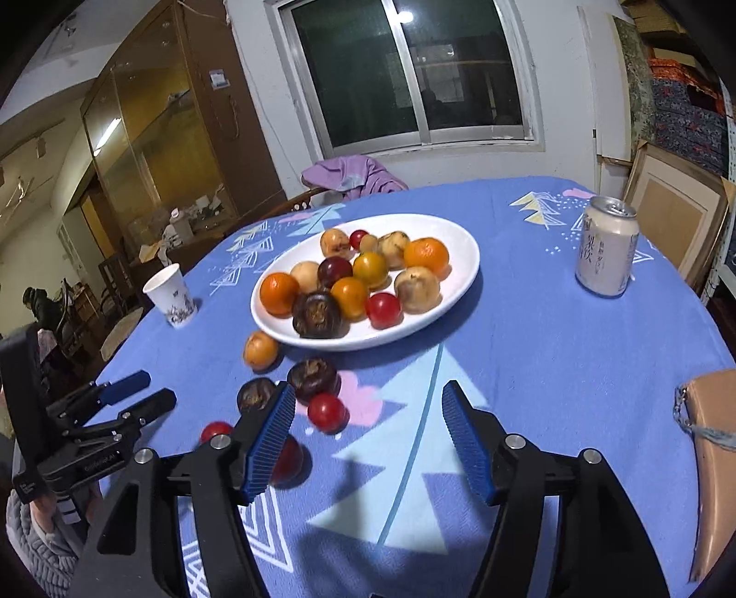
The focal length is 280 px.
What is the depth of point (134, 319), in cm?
136.2
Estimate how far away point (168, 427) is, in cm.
22.5
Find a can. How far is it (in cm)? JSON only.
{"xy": [599, 271], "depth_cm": 20.7}
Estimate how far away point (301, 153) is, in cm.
129.3
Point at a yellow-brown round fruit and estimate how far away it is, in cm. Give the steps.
Position in the image: (369, 267)
Edge pixels: (357, 256), (385, 280)
Apparent size = √((385 - 357)² + (280 - 256)²) = 37 px
Real size ≈ 3.9 cm
Depth = focal length · real size / apparent size = 280 · 3.9 / 37 = 29.5 cm
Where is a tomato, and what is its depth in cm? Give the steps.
Position in the image: (384, 306)
Edge pixels: (367, 314), (401, 305)
Apparent size = √((401 - 367)² + (314 - 305)²) = 35 px
Real size ≈ 3.0 cm
Depth = focal length · real size / apparent size = 280 · 3.0 / 35 = 24.0 cm
